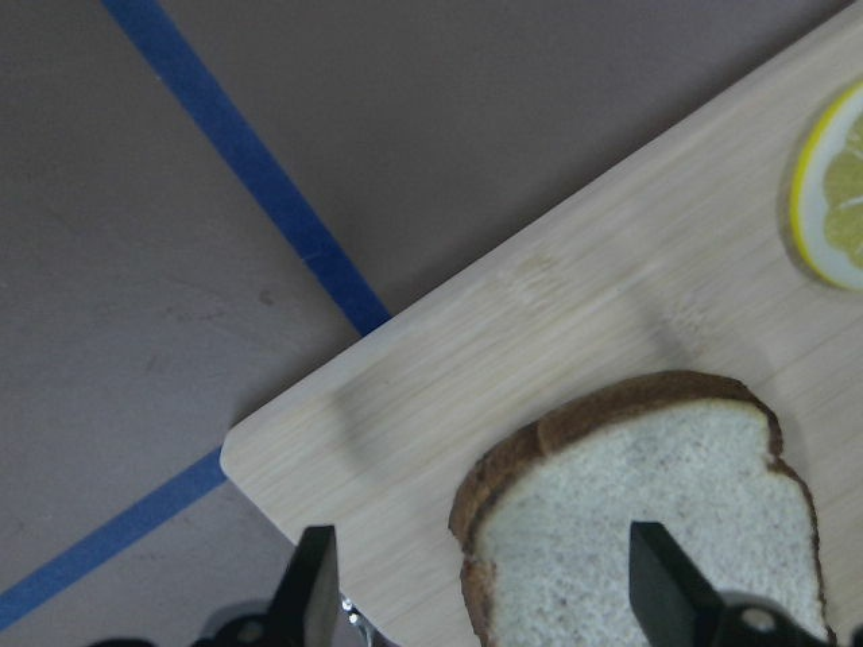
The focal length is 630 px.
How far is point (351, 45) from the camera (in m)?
0.146
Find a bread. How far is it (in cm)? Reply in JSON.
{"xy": [678, 448], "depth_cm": 16.8}
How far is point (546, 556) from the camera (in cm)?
17.5
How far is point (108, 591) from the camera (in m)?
0.186
